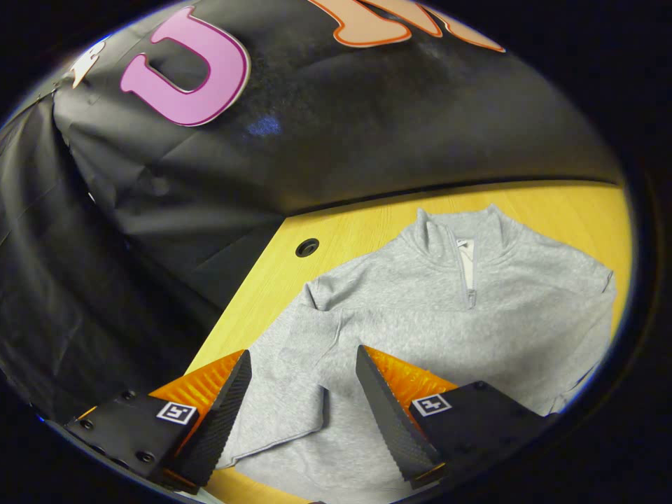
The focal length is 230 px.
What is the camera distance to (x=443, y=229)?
0.322 metres

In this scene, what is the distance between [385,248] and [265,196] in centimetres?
30.4

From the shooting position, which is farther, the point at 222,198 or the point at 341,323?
the point at 222,198

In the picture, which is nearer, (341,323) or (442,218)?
(341,323)

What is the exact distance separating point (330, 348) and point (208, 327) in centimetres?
69.0

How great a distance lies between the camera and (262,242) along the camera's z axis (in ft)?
1.925

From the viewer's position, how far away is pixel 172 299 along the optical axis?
2.010 ft

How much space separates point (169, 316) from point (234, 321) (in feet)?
1.463

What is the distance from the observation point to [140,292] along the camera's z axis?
0.526m

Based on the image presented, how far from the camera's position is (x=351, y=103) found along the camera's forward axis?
0.286 metres

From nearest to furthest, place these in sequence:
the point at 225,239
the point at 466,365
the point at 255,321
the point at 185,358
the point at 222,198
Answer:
the point at 466,365
the point at 255,321
the point at 222,198
the point at 225,239
the point at 185,358

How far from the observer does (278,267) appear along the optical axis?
1.566 ft

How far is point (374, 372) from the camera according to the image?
107 mm

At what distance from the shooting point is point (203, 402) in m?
0.065

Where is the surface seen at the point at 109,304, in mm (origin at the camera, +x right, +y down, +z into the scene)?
(-765, 205, 452)

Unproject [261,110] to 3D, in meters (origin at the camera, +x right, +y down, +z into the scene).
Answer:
(-0.115, -0.282, 0.301)

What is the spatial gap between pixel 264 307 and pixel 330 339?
0.186m
